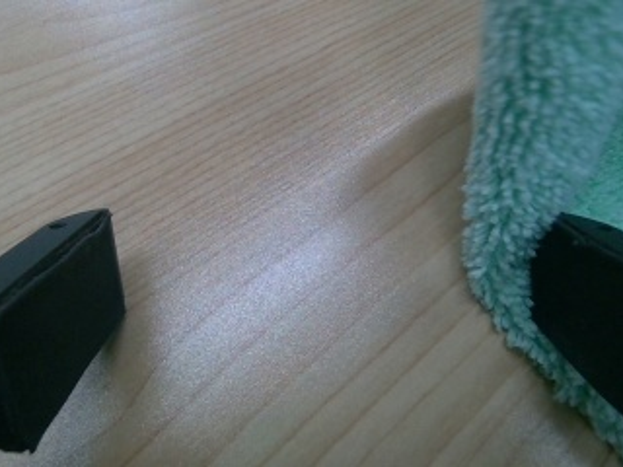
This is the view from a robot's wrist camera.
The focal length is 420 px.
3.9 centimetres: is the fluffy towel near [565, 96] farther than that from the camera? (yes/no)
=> Yes
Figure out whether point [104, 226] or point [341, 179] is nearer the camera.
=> Point [104, 226]
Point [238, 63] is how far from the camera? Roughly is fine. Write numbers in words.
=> Twelve centimetres
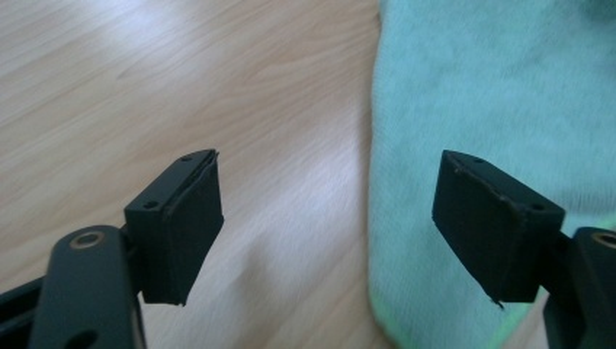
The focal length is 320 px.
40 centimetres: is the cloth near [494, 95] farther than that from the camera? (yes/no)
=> No
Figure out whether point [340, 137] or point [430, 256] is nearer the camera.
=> Point [430, 256]
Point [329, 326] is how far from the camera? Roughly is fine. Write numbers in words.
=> Twelve centimetres
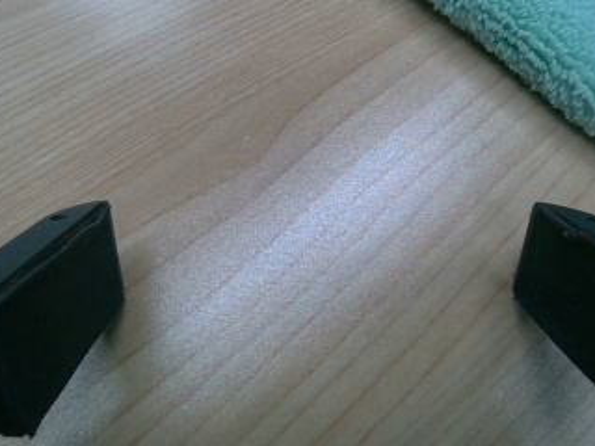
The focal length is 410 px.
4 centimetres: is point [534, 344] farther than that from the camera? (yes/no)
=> Yes
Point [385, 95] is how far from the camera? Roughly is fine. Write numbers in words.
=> Twelve centimetres
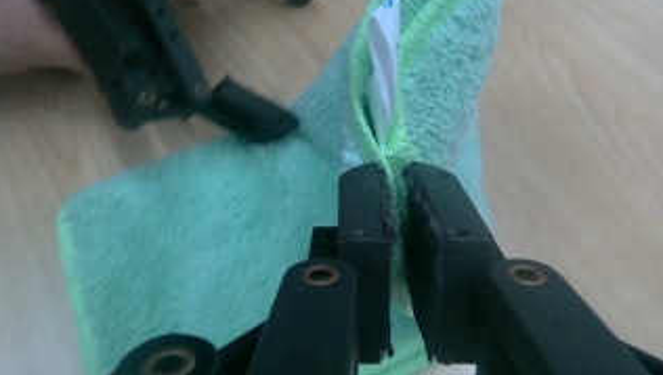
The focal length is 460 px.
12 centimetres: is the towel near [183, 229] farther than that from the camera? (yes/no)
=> Yes
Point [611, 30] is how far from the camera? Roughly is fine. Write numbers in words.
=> Twenty-four centimetres
